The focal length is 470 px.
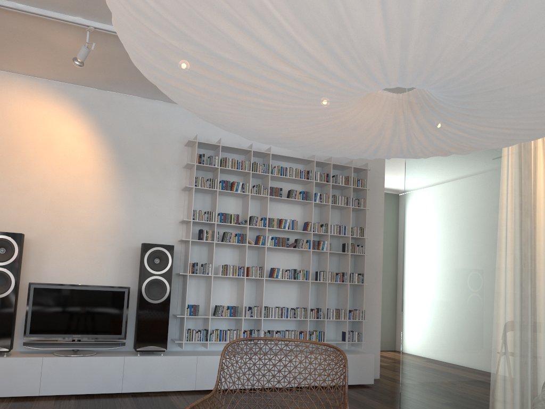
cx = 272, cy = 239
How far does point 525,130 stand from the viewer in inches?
51.2

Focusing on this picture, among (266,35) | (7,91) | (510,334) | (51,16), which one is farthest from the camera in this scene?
(7,91)

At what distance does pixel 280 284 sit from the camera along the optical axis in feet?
16.6

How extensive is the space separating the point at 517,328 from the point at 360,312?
119 inches

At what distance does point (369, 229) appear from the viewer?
5538 millimetres

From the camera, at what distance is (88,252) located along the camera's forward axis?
4.37m

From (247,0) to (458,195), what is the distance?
207cm

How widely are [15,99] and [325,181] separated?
3.09 metres

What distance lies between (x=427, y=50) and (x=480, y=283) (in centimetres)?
179

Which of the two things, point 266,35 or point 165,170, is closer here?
point 266,35

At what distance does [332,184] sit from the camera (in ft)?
16.9

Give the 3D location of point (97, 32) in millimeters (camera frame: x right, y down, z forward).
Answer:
(-1285, -1526, 3460)

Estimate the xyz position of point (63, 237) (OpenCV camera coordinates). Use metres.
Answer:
(-1.91, -0.02, 4.29)

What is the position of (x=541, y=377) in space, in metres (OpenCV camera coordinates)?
(1.17, 0.60, 2.04)

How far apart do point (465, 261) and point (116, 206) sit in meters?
3.23

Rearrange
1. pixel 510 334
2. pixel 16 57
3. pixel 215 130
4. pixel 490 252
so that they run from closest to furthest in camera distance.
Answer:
pixel 510 334, pixel 490 252, pixel 16 57, pixel 215 130

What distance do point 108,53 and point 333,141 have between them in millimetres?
3014

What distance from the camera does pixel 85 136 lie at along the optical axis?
14.5 feet

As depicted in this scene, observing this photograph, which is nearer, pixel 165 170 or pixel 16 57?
pixel 16 57

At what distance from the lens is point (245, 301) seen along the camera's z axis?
4899 millimetres

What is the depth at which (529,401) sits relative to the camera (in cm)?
209

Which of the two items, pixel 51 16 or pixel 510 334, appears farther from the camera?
pixel 51 16

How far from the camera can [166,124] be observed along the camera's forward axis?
473cm
